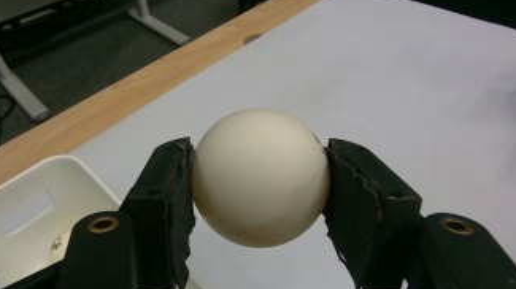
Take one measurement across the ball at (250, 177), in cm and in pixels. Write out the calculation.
True size ≈ 3.8 cm
Endpoints: (192, 177), (329, 177)
Size in the image = 329 - 192 = 137 px
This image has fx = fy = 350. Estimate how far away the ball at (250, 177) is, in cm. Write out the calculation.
Distance from the camera = focal length × true size / size in the image = 350 × 3.8 / 137 = 9.7 cm
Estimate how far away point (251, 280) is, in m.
0.278
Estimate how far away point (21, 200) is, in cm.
24.7
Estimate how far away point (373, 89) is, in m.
0.440
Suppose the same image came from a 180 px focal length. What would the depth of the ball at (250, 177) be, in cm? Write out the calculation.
Distance from the camera = focal length × true size / size in the image = 180 × 3.8 / 137 = 5.0 cm
